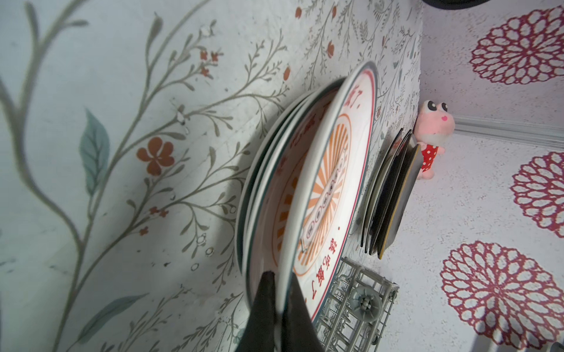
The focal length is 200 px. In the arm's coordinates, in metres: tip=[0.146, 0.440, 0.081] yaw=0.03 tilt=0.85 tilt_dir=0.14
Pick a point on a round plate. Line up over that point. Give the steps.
Round plate: pixel (330, 181)
Where the gripper would land: (212, 230)
Offset right in the picture ~ 0.084 m
Offset up in the picture ~ 0.016 m
Picture right, in the arm's axes = (cos(yaw), sin(yaw)) = (cos(0.03), sin(0.03)) = (1.000, 0.030)
Picture up, in the arm's axes = (-sin(yaw), cos(yaw)) = (-0.030, 1.000)
Move = offset right * picture right + offset up * picture up = 0.084 * (1.000, 0.030) + 0.016 * (-0.030, 1.000) = (0.084, 0.019) m
Goal = tip + move = (0.146, 0.440) + (0.084, 0.019) = (0.230, 0.459) m
Distance to move = sqrt(0.084**2 + 0.019**2) = 0.086 m
Lined up before the move (within 0.02 m)? 0.086 >= 0.02, so no
